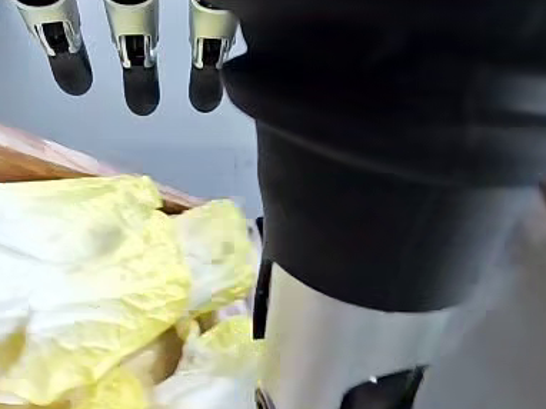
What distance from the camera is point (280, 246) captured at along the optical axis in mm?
79

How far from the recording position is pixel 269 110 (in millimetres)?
62

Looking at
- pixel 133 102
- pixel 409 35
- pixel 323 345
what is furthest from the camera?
pixel 133 102

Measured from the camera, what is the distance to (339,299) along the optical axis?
0.245 ft

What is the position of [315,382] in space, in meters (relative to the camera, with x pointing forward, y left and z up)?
(0.094, -0.008, -0.036)

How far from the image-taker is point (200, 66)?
0.16 metres

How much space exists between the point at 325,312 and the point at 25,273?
0.11 m

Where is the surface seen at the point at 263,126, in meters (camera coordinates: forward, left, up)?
(0.067, 0.002, 0.012)

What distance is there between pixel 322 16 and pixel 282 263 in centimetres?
4.4

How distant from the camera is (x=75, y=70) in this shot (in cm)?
14.8

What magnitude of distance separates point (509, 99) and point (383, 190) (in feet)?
0.06

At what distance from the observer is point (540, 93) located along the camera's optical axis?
0.05m

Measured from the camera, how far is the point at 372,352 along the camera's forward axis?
3.28 inches

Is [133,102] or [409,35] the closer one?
[409,35]

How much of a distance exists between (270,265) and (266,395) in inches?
1.83

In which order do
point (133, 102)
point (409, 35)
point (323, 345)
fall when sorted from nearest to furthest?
point (409, 35), point (323, 345), point (133, 102)

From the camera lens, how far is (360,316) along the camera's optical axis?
0.247 ft

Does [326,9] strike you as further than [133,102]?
No

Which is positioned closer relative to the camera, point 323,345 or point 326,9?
point 326,9

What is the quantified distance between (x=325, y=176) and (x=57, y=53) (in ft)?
0.38

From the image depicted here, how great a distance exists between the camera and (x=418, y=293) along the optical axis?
0.07m

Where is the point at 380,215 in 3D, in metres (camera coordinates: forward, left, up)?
(0.064, -0.015, -0.001)
